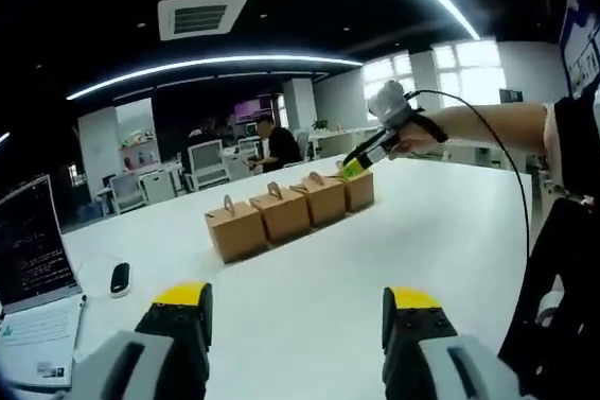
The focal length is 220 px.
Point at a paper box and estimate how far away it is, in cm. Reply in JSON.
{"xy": [325, 200], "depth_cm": 50.3}
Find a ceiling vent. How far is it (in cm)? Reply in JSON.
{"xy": [192, 16], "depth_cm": 171.1}
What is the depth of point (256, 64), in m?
4.37
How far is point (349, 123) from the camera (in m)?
5.93
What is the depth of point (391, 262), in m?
0.33
